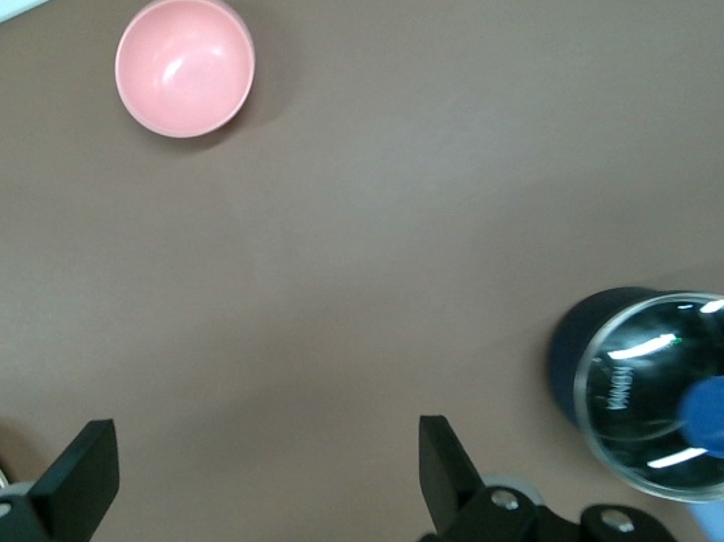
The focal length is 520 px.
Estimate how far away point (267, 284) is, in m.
0.533
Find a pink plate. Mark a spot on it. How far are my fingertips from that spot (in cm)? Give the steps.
Where the fingertips would meet: at (269, 427), depth ≈ 16.4 cm
Pink plate: at (186, 56), depth ≈ 53.4 cm
Forward = object depth - fingertip depth = 53.4 - 16.4 = 37.0 cm
Right of the fingertips ≈ -11.1 cm
Down from the fingertips ≈ -25.2 cm
Total distance = √(forward² + right² + down²) = √(37.0² + (-11.1)² + (-25.2)²) = 46.1 cm
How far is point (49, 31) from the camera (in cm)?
55.4
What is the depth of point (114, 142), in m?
0.548
